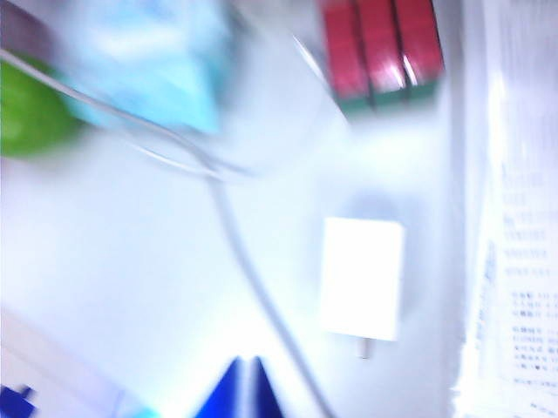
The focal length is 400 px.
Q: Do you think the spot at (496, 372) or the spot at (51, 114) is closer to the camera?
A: The spot at (496, 372).
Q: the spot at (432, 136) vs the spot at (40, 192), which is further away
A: The spot at (40, 192).
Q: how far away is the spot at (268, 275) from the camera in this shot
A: 28.4 cm.
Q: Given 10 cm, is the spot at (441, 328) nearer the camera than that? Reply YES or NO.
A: NO.
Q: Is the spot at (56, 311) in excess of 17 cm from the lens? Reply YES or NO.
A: YES.
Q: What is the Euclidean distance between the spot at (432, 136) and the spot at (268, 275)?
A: 14.5 cm.
